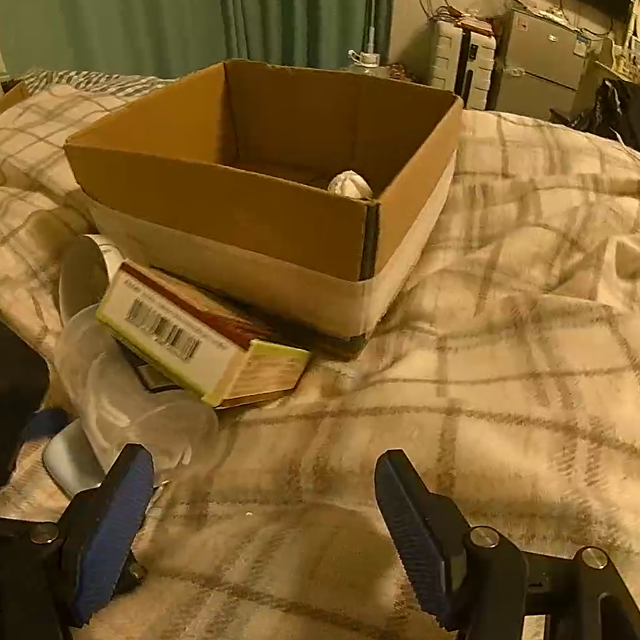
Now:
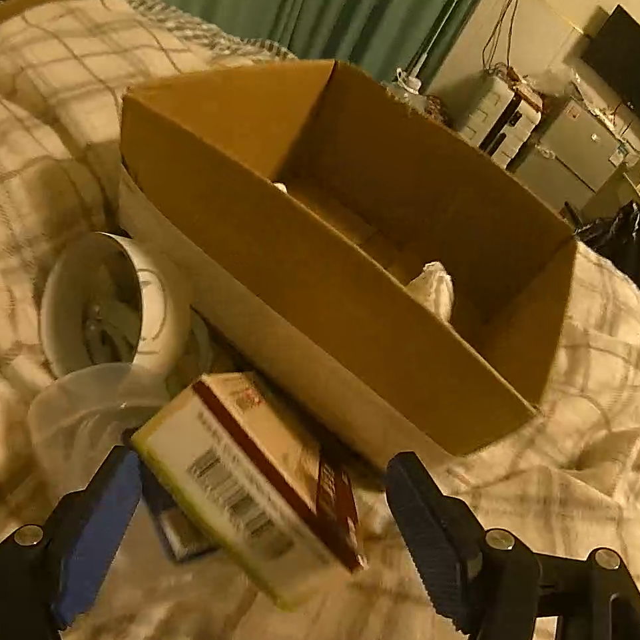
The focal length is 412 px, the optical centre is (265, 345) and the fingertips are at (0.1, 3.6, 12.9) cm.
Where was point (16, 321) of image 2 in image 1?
[42, 317]
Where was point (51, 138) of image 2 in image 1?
[40, 199]
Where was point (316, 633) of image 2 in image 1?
[271, 460]
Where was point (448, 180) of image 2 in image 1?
[345, 111]
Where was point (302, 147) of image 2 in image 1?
[230, 137]
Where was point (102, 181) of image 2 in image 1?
[84, 214]
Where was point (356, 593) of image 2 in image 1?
[303, 422]
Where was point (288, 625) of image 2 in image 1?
[250, 460]
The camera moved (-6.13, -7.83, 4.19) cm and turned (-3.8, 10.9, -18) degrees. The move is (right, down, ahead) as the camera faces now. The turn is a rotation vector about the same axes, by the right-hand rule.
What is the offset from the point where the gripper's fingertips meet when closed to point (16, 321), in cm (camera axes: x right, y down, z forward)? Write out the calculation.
Match in image 1: (42, 317)
Lens distortion: too large to triangulate
Depth: about 17.2 cm
Right of the camera: about -12.0 cm
Down from the camera: about -1.2 cm
From the fingertips = (right, down, depth) - fingertips = (-12.0, -1.2, 17.2) - (0.1, 3.6, 12.9) = (-12.1, -4.8, 4.3) cm
Between the fingers? no
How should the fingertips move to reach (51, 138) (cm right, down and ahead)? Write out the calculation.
Match in image 1: (40, 199)
Lens distortion: too large to triangulate
Depth: about 22.0 cm
Right of the camera: about -14.1 cm
Down from the camera: about -13.7 cm
From the fingertips = (right, down, depth) - fingertips = (-14.1, -13.7, 22.0) - (0.1, 3.6, 12.9) = (-14.2, -17.3, 9.1) cm
Between the fingers? no
